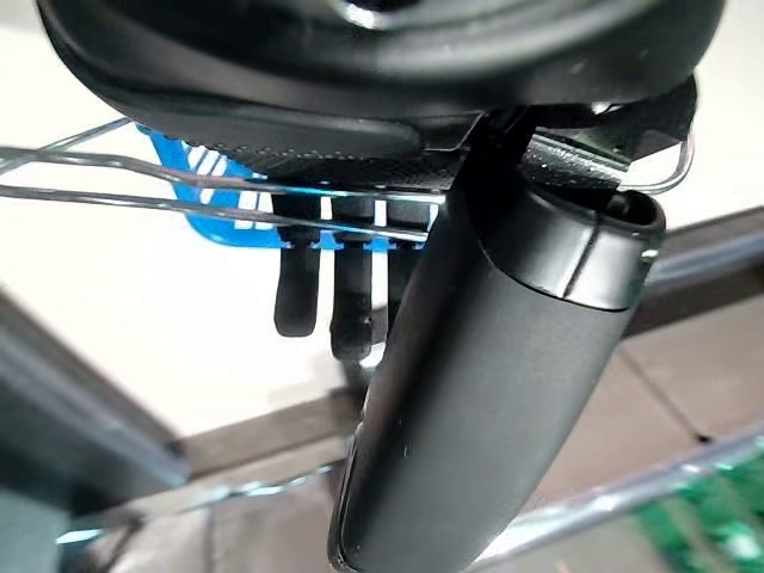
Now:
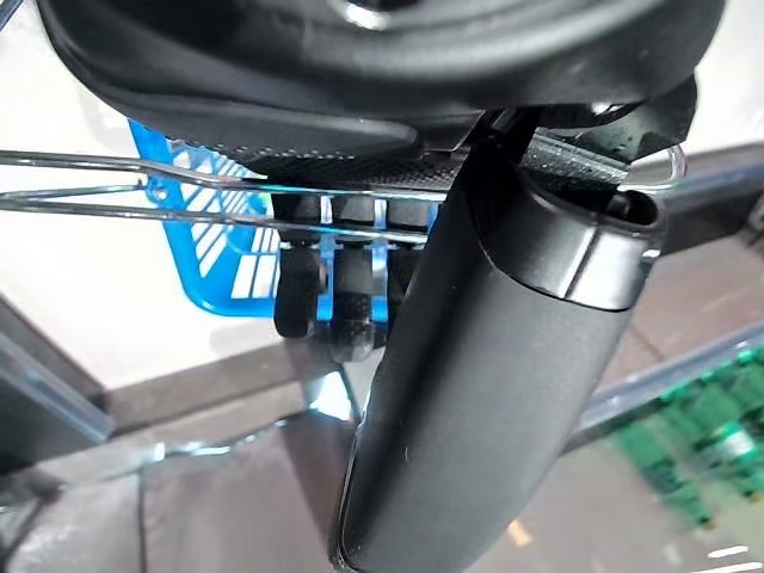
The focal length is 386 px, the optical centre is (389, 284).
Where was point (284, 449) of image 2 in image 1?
[327, 492]
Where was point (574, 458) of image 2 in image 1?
[593, 532]
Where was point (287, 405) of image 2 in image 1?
[328, 455]
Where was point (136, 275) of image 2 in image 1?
[208, 353]
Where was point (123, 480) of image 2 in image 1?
[195, 513]
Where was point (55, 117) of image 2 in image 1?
[151, 255]
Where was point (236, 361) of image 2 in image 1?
[288, 413]
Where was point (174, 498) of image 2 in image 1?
[236, 534]
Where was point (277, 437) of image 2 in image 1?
[322, 481]
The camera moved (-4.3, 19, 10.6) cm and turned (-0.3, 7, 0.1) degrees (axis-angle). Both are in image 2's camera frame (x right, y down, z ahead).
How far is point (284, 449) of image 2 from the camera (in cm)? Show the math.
In image 1: (327, 492)
Lens distortion: small
With the camera's turn undone = (327, 492) rotated by (0.3, -7, -0.1) degrees = (278, 495)
Disparity in y = 495 − 449 = 46 px
Pixels from centre = 495 − 284 = 211 px
Depth = (focal length × move down − pixels from centre × move ahead) / disparity = (386 × 19 − 211 × 10.6) / 46 = (7334 − 2236.6) / 46 = 5097.4 / 46 = 110.8 cm
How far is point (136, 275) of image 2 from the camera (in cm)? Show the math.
In image 1: (208, 353)
Lens distortion: small
With the camera's turn undone = (208, 353) rotated by (0.3, -7, -0.1) degrees = (147, 356)
Disparity in y = 356 − 275 = 81 px
Pixels from centre = 356 − 284 = 72 px
Depth = (focal length × move down − pixels from centre × move ahead) / disparity = (386 × 19 − 72 × 10.6) / 81 = (7334 − 763.2) / 81 = 6570.8 / 81 = 81.1 cm
